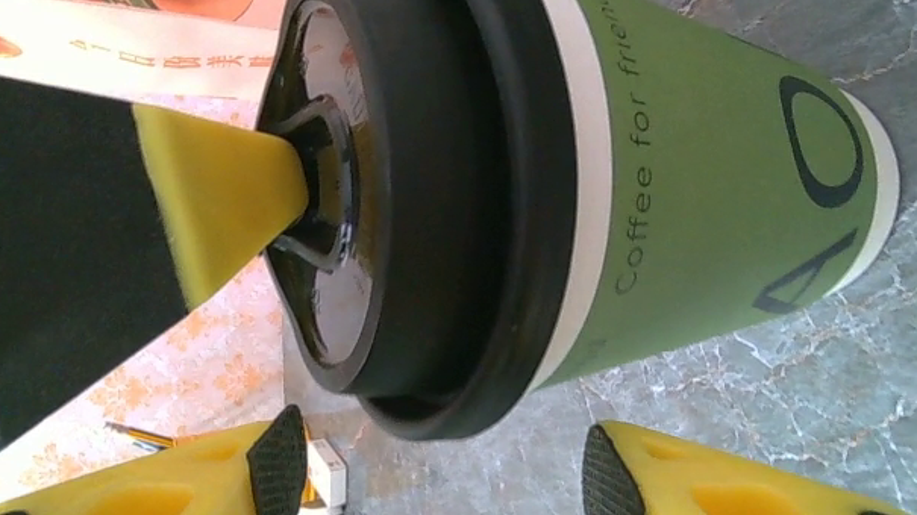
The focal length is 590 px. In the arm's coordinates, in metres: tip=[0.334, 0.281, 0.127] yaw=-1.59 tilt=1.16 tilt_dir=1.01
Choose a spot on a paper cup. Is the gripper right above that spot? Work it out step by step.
Paper cup: pixel (705, 168)
Going straight down, the gripper lands at: (845, 376)
Gap right in the image ≈ 0.021 m (as if seen from straight overhead; perspective puts the point's pixel left of the landing spot)
Gap up in the image ≈ 0.043 m
Image right, in the arm's axes = (cos(yaw), sin(yaw)) = (cos(-1.59), sin(-1.59)) = (-0.019, -1.000)
Image up, in the arm's axes = (-sin(yaw), cos(yaw)) = (1.000, -0.019)
Move = gap right × image right + gap up × image up = 0.021 × (-0.019, -1.000) + 0.043 × (1.000, -0.019) = (0.043, -0.022) m
Target = tip + move = (0.334, 0.281) + (0.043, -0.022) = (0.377, 0.259) m
Length of the move = √(0.043² + (-0.022)²) = 0.048 m
Lined up (within 0.02 m)? 0.048 ≥ 0.02, so no
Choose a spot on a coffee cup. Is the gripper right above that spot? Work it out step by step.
Coffee cup: pixel (675, 214)
Going straight down, the gripper lands at: (845, 376)
Gap right in the image ≈ 0.021 m (as if seen from straight overhead; perspective puts the point's pixel left of the landing spot)
Gap up in the image ≈ 0.036 m
Image right, in the arm's axes = (cos(yaw), sin(yaw)) = (cos(-1.59), sin(-1.59)) = (-0.019, -1.000)
Image up, in the arm's axes = (-sin(yaw), cos(yaw)) = (1.000, -0.019)
Move = gap right × image right + gap up × image up = 0.021 × (-0.019, -1.000) + 0.036 × (1.000, -0.019) = (0.036, -0.022) m
Target = tip + move = (0.334, 0.281) + (0.036, -0.022) = (0.370, 0.259) m
Length of the move = √(0.036² + (-0.022)²) = 0.042 m
Lined up (within 0.02 m)? 0.042 ≥ 0.02, so no
